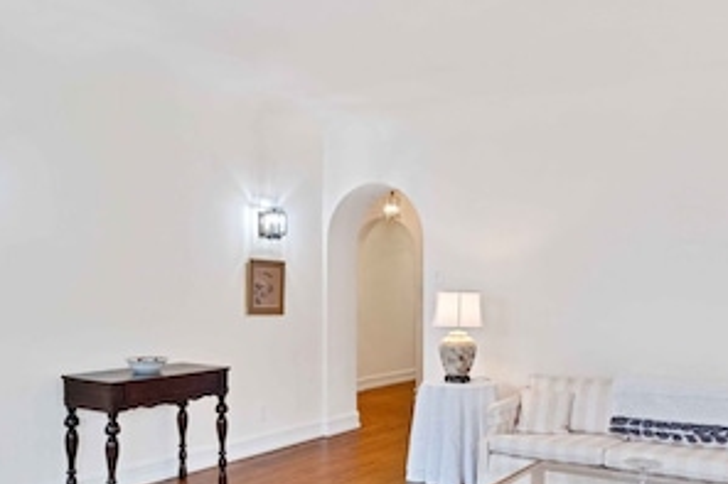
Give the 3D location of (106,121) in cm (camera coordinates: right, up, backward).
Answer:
(-155, 71, -465)

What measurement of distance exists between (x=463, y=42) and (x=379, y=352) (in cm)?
587

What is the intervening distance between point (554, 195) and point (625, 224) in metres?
0.56

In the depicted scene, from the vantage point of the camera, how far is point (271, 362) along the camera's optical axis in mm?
5707

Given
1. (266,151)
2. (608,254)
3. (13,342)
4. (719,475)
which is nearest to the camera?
(719,475)

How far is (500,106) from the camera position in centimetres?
535

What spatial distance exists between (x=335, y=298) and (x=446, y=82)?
2316 millimetres

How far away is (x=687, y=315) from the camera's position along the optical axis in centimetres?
453

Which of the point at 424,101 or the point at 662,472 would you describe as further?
the point at 424,101

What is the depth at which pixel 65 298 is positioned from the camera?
434 cm

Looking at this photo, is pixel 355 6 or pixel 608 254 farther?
pixel 608 254

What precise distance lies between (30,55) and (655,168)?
3.79 meters

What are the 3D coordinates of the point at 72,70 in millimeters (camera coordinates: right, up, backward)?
(-1665, 968, -4455)

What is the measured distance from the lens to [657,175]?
4.71 m

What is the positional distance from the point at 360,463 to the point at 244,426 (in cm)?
93

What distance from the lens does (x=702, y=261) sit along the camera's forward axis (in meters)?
4.51

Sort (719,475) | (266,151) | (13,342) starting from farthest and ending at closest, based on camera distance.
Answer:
(266,151) → (13,342) → (719,475)

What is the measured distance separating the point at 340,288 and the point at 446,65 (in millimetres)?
2541

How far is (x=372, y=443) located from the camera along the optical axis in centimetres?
586

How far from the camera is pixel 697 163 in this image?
4.58m

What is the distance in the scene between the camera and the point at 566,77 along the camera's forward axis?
15.3 ft

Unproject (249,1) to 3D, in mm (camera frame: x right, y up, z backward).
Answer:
(-534, 1137, -3687)
